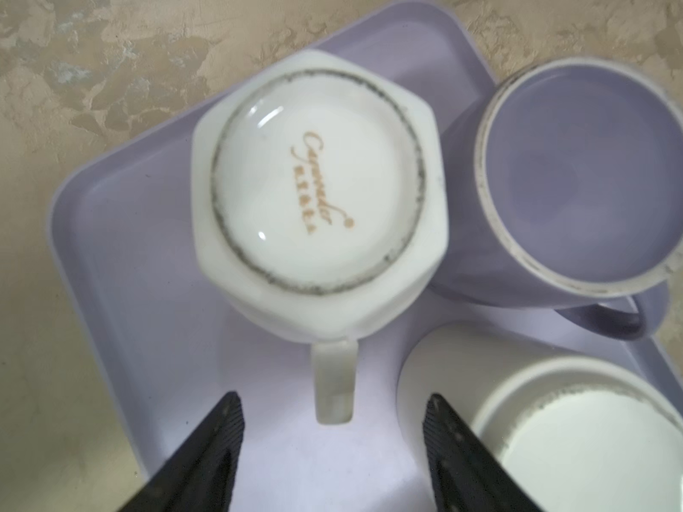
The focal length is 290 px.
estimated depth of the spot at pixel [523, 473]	8.6 centimeters
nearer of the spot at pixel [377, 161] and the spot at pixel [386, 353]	the spot at pixel [377, 161]
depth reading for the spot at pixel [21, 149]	17.4 centimeters
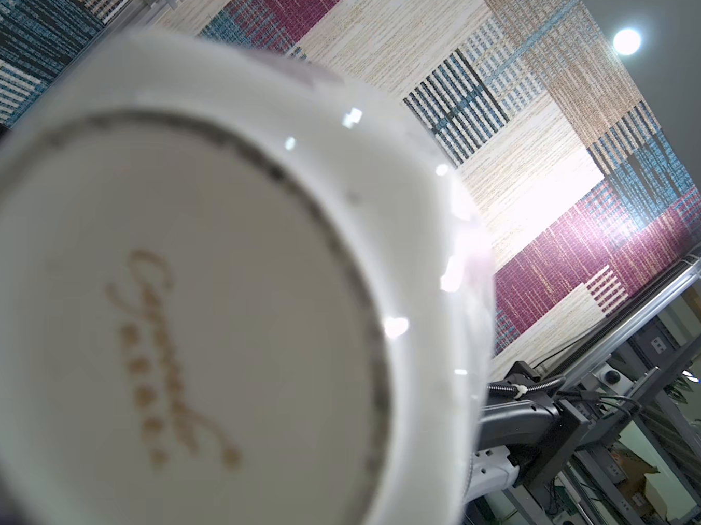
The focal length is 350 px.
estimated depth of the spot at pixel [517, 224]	71.7 centimeters
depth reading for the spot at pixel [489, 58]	67.3 centimeters
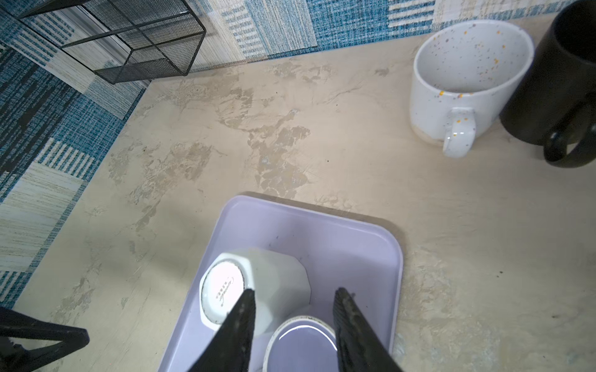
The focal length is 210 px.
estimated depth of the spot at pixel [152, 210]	43.6 centimeters
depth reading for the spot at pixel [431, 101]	20.9 centimeters
